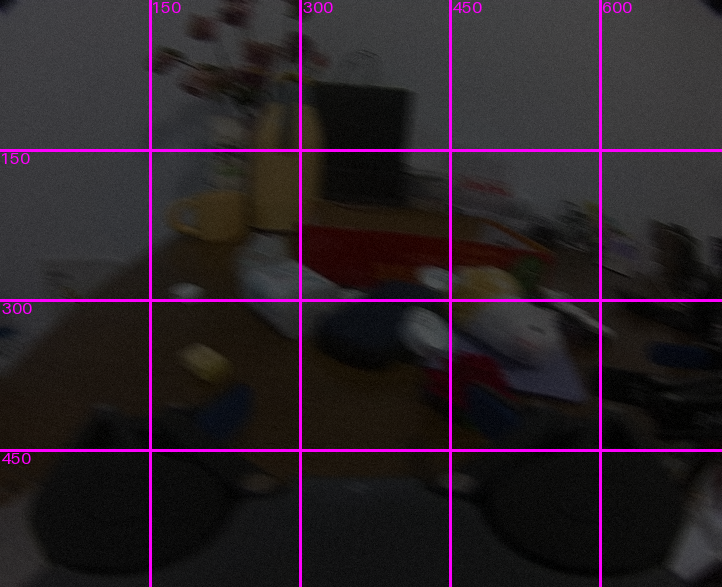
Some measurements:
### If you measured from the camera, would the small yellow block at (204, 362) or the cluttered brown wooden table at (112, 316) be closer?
The small yellow block

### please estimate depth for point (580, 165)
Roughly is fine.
33 in

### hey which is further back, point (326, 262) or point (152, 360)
Point (326, 262)

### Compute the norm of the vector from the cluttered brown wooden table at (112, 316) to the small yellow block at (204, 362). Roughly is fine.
6 in

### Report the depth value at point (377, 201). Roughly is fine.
30 in

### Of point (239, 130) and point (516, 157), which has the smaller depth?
Point (239, 130)

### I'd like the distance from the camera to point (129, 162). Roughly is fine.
29 in

